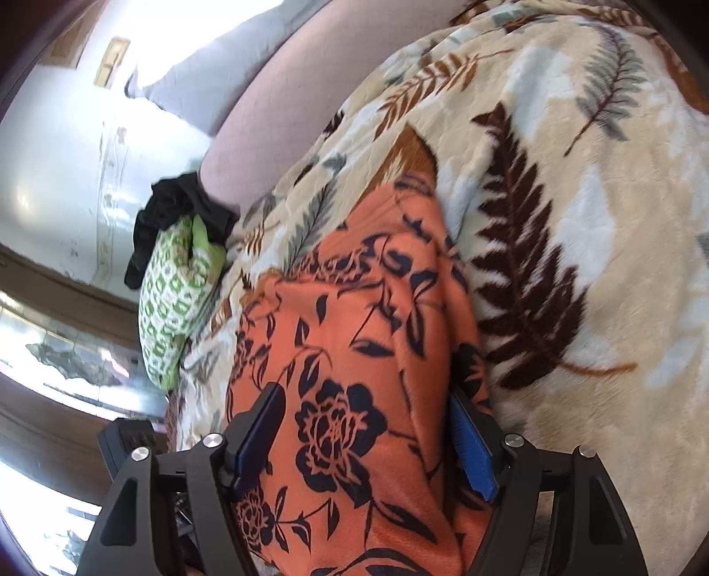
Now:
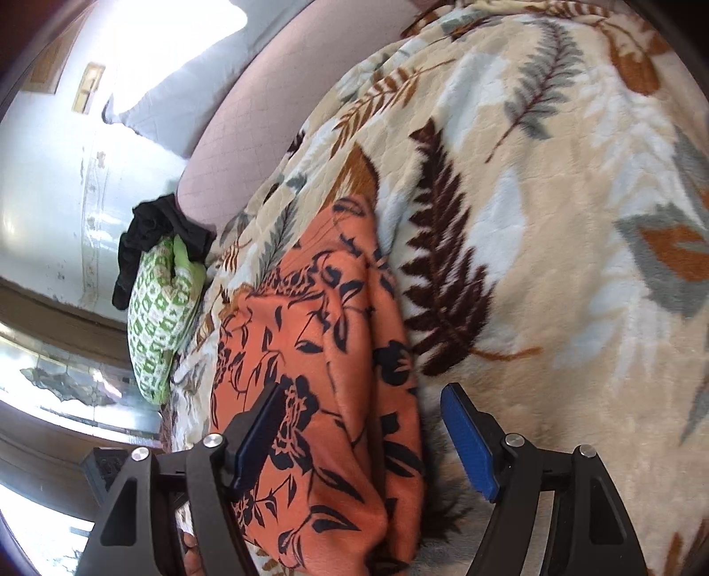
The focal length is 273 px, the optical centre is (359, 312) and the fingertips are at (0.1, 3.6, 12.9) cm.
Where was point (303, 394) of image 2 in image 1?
[362, 408]
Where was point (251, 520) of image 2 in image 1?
[271, 541]
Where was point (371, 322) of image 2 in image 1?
[447, 322]
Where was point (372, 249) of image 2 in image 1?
[443, 235]
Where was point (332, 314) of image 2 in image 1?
[400, 309]
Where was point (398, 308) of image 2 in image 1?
[471, 307]
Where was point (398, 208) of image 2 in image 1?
[466, 193]
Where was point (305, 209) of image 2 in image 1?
[346, 190]
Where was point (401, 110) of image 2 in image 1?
[460, 94]
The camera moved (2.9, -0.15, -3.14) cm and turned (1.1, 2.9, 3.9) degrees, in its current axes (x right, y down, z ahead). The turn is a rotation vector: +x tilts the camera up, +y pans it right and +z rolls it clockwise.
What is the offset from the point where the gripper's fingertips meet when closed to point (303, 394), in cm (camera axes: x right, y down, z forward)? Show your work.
In image 1: (362, 408)
Lens distortion: small
Without the rotation = (362, 408) rotated by (-1.1, -2.9, -3.9) degrees = (355, 414)
Shift in x = 355 − 303 = 52 px
Pixels from centre = 355 − 359 = -4 px
Depth = (focal length × move right − pixels from centre × move ahead) / shift = (273 × 2.9 − (-4) × (-3.14)) / 52 = (791.7 − 12.56) / 52 = 779.14 / 52 = 15.0 cm
Right of the camera ≈ -3.2 cm
Down from the camera ≈ 4.8 cm
Offset = (right, down, depth) − fingertips = (-3.2, 4.8, 15.0) − (0.1, 3.6, 12.9) = (-3.3, 1.2, 2.1) cm
Is that point where the fingertips would close? no
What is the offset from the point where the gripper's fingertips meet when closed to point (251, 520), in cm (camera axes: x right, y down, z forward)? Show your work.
In image 1: (271, 541)
Lens distortion: too large to triangulate
Depth ≈ 15.1 cm
Right of the camera ≈ -8.3 cm
Down from the camera ≈ 15.9 cm
Offset = (right, down, depth) − fingertips = (-8.3, 15.9, 15.1) − (0.1, 3.6, 12.9) = (-8.4, 12.3, 2.2) cm
Is that point where the fingertips would close? no
